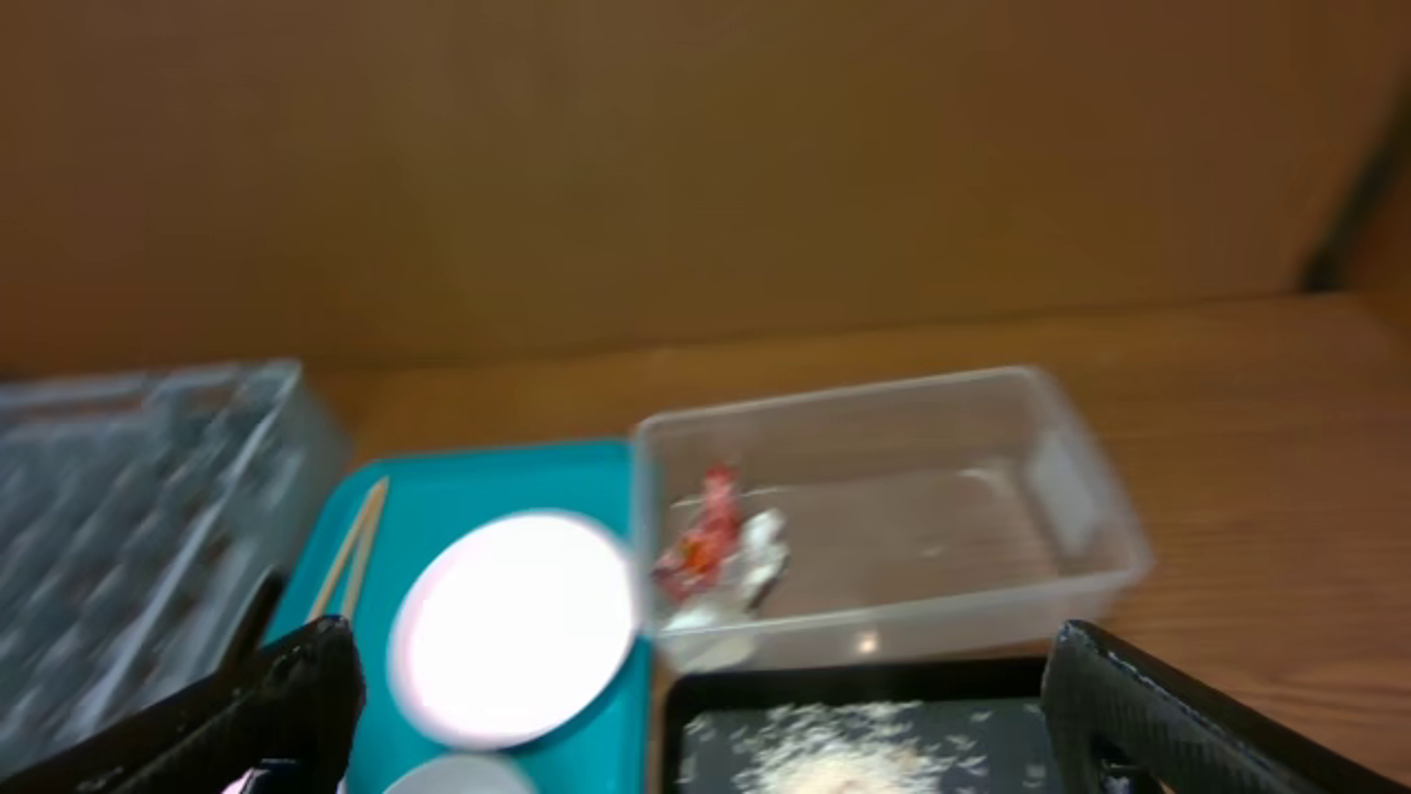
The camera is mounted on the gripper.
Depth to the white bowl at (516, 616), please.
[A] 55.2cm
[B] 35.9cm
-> [A] 55.2cm
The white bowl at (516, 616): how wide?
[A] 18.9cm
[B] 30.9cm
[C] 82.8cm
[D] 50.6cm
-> [A] 18.9cm
